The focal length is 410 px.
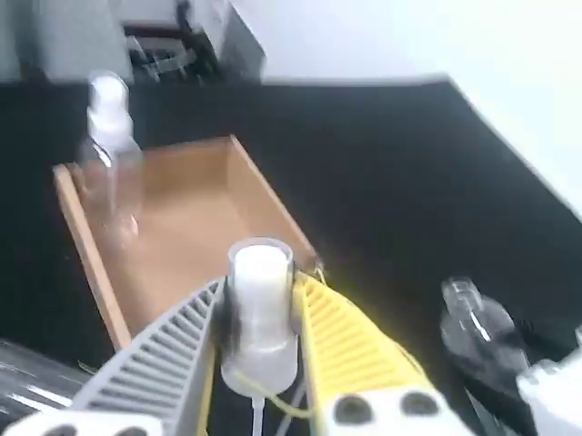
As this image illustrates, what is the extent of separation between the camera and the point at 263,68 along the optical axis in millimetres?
1182

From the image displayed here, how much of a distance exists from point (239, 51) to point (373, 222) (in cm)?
93.9

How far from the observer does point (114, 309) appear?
267 millimetres

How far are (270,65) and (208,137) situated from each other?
0.762 metres

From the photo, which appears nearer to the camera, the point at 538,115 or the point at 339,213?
the point at 339,213

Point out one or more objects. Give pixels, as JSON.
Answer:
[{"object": "capped clear bottle", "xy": [110, 163]}]

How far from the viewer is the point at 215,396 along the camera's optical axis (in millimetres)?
295

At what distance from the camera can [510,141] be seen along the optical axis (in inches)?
26.34

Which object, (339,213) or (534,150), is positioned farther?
(534,150)

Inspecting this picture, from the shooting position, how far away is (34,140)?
1.287ft

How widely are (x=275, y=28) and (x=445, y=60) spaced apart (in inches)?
20.75

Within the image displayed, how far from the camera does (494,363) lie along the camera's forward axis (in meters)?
0.249

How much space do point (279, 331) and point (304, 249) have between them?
8.28 inches

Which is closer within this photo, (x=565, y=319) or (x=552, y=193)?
(x=565, y=319)

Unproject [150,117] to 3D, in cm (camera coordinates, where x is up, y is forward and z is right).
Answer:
(10.6, 46.1, -14.6)

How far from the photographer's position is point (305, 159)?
0.497 m

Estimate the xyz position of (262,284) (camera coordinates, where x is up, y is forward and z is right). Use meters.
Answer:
(-0.021, 0.119, -0.006)

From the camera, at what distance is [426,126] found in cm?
63.5
